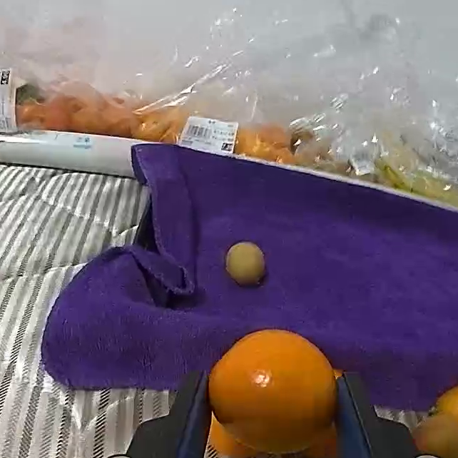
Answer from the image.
Prompt: If the picture stays fixed, which way must the frame move to put the purple towel located at (372,274) in the centre, left or right?
A. right B. left
Response: A

Prompt: Should the photographer's focus distance for the small brown-yellow round fruit located at (245,264) be set nearer or farther compared with that for the large orange located at (272,387)?
A. farther B. nearer
Response: A

